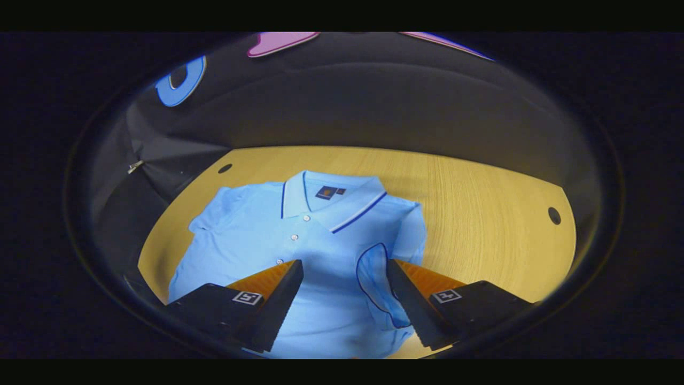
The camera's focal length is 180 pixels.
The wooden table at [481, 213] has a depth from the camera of 215 mm.
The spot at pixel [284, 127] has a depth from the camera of 378 mm.
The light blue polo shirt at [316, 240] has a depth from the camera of 226 mm.
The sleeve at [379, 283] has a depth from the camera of 165 mm.
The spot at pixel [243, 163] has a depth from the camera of 424 mm.
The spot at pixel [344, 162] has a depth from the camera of 355 mm.
